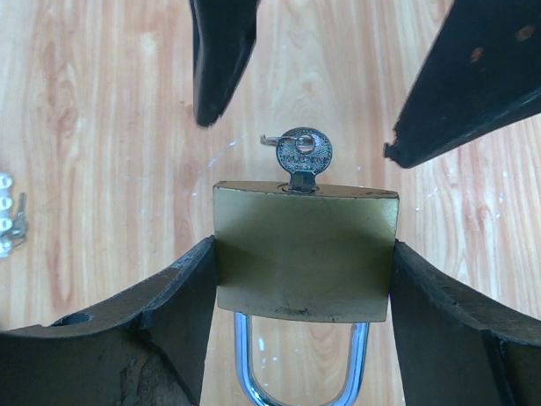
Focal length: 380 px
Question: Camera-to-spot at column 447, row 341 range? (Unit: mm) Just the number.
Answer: 82

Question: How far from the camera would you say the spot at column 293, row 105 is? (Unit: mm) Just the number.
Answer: 277

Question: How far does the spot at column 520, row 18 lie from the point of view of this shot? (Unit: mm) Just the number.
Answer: 95

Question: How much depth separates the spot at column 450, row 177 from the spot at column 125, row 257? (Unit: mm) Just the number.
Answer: 40

